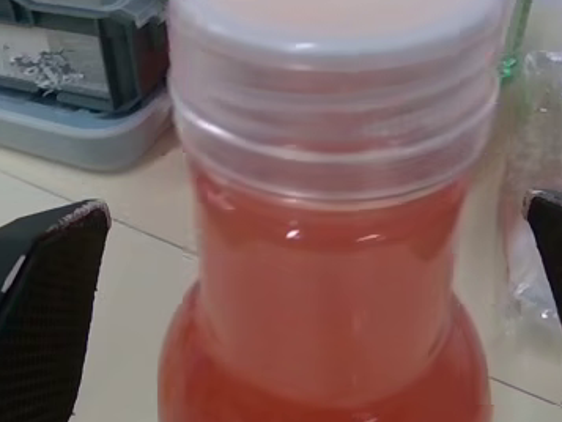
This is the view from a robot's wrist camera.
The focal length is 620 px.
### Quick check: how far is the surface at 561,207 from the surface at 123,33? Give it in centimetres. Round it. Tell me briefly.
Roughly 28 cm.

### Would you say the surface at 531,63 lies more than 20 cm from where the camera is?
yes

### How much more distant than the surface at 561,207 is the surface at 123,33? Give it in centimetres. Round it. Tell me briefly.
23 cm behind.

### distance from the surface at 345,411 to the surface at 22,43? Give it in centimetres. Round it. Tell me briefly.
33 cm or so.

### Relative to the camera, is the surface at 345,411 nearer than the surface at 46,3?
yes

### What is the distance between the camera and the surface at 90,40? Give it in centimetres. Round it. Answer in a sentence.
The surface at 90,40 sits about 32 cm away.

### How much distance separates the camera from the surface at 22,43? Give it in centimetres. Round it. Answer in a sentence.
I'd say 34 cm.

